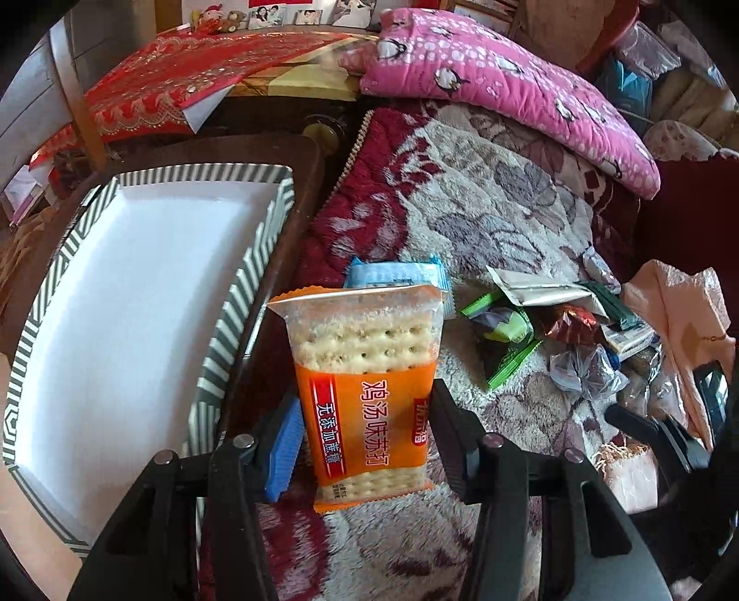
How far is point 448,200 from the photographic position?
275 millimetres

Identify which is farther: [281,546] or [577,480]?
[281,546]

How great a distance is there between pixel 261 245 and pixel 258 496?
0.498ft

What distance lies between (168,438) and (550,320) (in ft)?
0.92

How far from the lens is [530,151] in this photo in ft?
1.11

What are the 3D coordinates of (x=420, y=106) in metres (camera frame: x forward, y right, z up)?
(0.349, 0.080, 0.316)

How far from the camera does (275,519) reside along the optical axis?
0.14 m

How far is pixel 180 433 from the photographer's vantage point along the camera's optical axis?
0.443 feet

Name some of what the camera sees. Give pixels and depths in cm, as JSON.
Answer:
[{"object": "striped box", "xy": [250, 282], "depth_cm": 16.9}, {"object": "flowered blanket", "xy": [485, 194], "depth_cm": 29.3}, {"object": "light-blue packet", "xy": [393, 273], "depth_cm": 19.1}, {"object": "orange cracker packet", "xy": [365, 393], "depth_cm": 10.3}]

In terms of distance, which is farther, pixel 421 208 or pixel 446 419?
pixel 421 208

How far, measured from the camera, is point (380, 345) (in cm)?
10.1

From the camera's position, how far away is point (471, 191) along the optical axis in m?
0.29

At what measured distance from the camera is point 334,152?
49.0cm

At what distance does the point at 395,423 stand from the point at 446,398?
0.078 ft

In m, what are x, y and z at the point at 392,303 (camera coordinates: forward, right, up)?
(0.101, 0.009, 0.003)

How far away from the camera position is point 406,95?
1.096 ft

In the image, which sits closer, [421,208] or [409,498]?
[409,498]

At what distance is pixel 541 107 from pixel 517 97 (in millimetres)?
39
